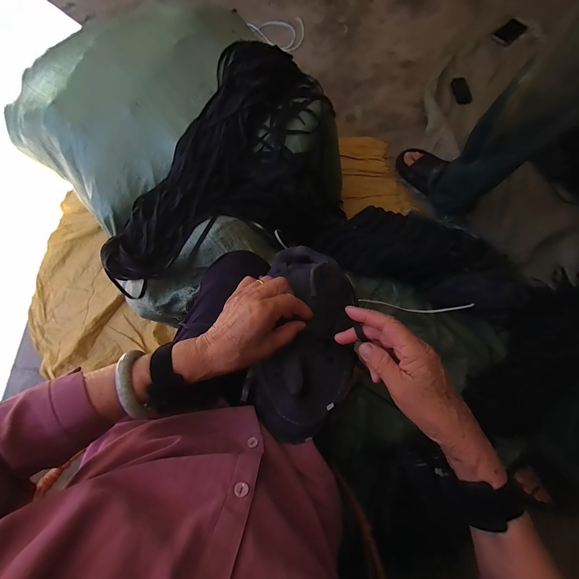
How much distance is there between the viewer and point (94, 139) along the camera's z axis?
57.9 centimetres

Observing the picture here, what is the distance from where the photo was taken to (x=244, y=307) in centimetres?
30.8

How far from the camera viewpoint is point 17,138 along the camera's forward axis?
716 mm

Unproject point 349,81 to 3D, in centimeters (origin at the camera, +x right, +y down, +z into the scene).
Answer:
(24.2, -83.3, 109.9)

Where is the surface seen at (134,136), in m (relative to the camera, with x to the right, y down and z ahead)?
(-0.330, -0.326, 0.584)

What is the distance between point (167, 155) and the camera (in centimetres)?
59.4

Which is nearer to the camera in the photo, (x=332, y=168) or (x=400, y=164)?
(x=332, y=168)

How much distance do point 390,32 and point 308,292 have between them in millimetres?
1416

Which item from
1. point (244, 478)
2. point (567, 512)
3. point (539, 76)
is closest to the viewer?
point (244, 478)

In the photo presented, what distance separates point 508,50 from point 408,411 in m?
1.563

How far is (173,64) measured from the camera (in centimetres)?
60.5

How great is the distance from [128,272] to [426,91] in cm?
120.1

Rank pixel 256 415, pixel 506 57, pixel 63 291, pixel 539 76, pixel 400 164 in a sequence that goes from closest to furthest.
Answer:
1. pixel 256 415
2. pixel 539 76
3. pixel 63 291
4. pixel 400 164
5. pixel 506 57

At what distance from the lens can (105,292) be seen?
0.864m

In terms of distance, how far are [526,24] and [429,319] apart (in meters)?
1.381

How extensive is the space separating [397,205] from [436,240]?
0.729ft

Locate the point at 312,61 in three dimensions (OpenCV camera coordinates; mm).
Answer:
(94, -919, 1106)

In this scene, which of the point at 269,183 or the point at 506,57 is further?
the point at 506,57

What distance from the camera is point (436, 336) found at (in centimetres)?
80.4

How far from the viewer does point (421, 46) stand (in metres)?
1.137

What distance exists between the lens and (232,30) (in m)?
0.657

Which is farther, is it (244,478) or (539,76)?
(539,76)

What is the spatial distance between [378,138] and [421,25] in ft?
2.142
